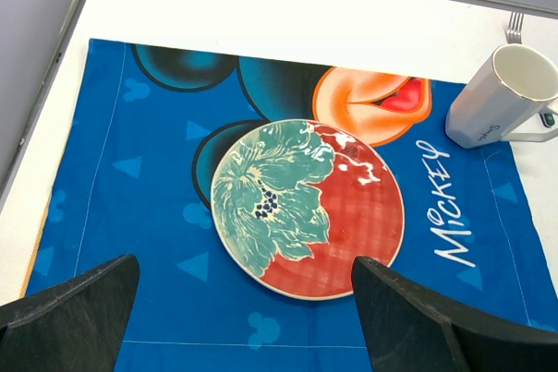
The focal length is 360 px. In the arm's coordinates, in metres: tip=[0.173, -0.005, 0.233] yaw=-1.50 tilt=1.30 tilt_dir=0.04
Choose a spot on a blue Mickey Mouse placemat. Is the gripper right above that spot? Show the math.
Blue Mickey Mouse placemat: pixel (161, 112)
Spot straight below the gripper: (226, 330)
Offset right in the image ≈ -0.092 m
Offset up in the image ≈ 0.259 m
Image right, in the arm's axes = (cos(yaw), sin(yaw)) = (cos(-1.50), sin(-1.50)) = (0.071, -0.997)
Image up, in the arm's axes = (-sin(yaw), cos(yaw)) = (0.997, 0.071)
Move = offset right * image right + offset up * image up = -0.092 * (0.071, -0.997) + 0.259 * (0.997, 0.071) = (0.252, 0.110) m
New position = tip + move = (0.173, -0.005) + (0.252, 0.110) = (0.425, 0.105) m
Length of the move = sqrt(0.252^2 + 0.110^2) = 0.275 m
Lined up (within 0.02 m)? 0.275 >= 0.02, so no
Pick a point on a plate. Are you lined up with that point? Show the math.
Plate: pixel (306, 199)
Spot straight below the gripper: (226, 330)
Offset right in the image ≈ 0.084 m
Offset up in the image ≈ 0.145 m
Image right, in the arm's axes = (cos(yaw), sin(yaw)) = (cos(-1.50), sin(-1.50)) = (0.071, -0.997)
Image up, in the arm's axes = (-sin(yaw), cos(yaw)) = (0.997, 0.071)
Move = offset right * image right + offset up * image up = 0.084 * (0.071, -0.997) + 0.145 * (0.997, 0.071) = (0.151, -0.073) m
New position = tip + move = (0.173, -0.005) + (0.151, -0.073) = (0.324, -0.078) m
Length of the move = sqrt(0.151^2 + (-0.073)^2) = 0.168 m
Lined up (within 0.02 m)? 0.168 >= 0.02, so no
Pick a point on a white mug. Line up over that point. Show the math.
White mug: pixel (495, 114)
Spot straight below the gripper: (226, 330)
Offset right in the image ≈ 0.296 m
Offset up in the image ≈ 0.237 m
Image right, in the arm's axes = (cos(yaw), sin(yaw)) = (cos(-1.50), sin(-1.50)) = (0.071, -0.997)
Image up, in the arm's axes = (-sin(yaw), cos(yaw)) = (0.997, 0.071)
Move = offset right * image right + offset up * image up = 0.296 * (0.071, -0.997) + 0.237 * (0.997, 0.071) = (0.257, -0.278) m
New position = tip + move = (0.173, -0.005) + (0.257, -0.278) = (0.430, -0.283) m
Length of the move = sqrt(0.257^2 + (-0.278)^2) = 0.379 m
Lined up already (within 0.02 m)? 0.379 >= 0.02, so no
